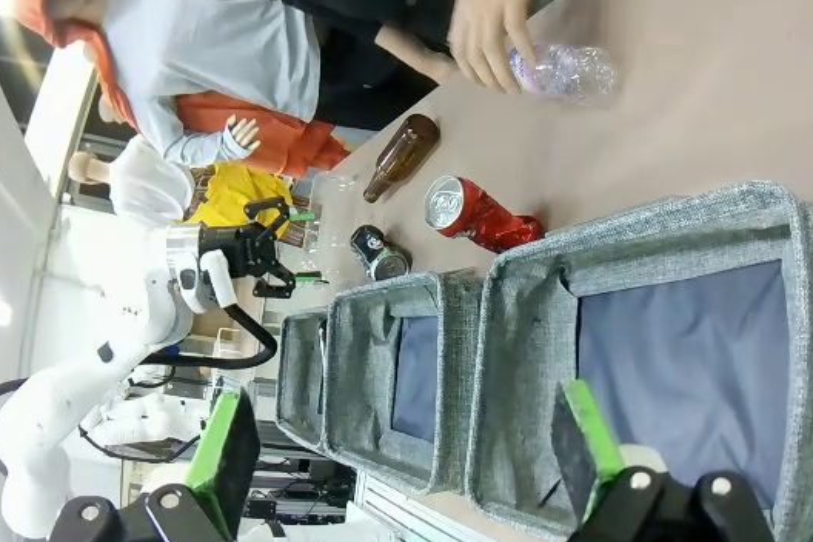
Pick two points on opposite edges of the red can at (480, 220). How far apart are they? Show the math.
Physical size ≈ 4.3 cm
Opposite edges: (471, 240), (492, 198)
Size in pixels = √((492 − 471)² + (240 − 198)²) = 47 px
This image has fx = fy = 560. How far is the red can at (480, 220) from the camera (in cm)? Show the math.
Depth = focal length × physical size ÷ size in pixels = 560 × 4.3 ÷ 47 = 51.2 cm
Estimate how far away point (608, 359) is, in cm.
42.3
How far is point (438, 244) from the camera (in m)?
0.75
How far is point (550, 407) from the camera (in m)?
0.47
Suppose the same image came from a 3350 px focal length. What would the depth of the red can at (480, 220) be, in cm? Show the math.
Depth = focal length × physical size ÷ size in pixels = 3350 × 4.3 ÷ 47 = 306.5 cm
